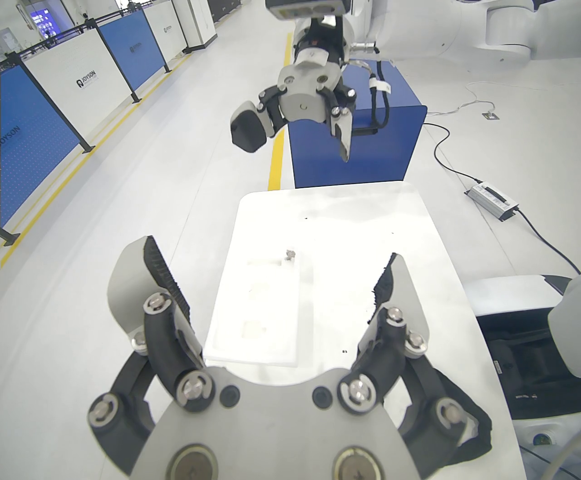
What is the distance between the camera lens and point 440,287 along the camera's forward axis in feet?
1.640

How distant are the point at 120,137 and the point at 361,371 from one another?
12.249 ft

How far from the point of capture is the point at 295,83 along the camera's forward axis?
9.40 inches

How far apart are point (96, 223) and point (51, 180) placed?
134.9 centimetres

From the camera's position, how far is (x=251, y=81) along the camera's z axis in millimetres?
3148

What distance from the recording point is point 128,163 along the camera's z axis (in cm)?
232.4

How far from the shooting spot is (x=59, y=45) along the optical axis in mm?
2209

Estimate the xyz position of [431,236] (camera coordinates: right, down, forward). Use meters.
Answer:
(0.422, -0.022, 0.584)

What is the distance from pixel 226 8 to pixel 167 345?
8633 mm

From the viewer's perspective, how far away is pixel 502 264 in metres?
1.096

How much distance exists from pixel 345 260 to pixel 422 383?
1.741 ft

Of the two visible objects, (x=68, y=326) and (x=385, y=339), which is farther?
(x=68, y=326)

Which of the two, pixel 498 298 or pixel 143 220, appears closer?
pixel 498 298

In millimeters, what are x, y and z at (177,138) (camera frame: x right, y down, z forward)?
(-1165, -1221, 2469)

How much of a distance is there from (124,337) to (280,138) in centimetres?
202.1

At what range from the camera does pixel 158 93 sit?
3.575 metres

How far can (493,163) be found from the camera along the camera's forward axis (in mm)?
1546

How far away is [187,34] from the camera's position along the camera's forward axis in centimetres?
471.5

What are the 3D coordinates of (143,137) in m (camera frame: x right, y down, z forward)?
(-1.694, -1.349, 2.663)

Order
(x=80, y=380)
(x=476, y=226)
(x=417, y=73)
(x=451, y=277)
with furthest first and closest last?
(x=417, y=73) > (x=476, y=226) > (x=80, y=380) > (x=451, y=277)

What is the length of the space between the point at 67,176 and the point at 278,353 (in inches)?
132.89

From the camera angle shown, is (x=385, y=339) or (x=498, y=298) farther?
(x=498, y=298)

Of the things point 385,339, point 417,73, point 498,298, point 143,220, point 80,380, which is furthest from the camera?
point 417,73
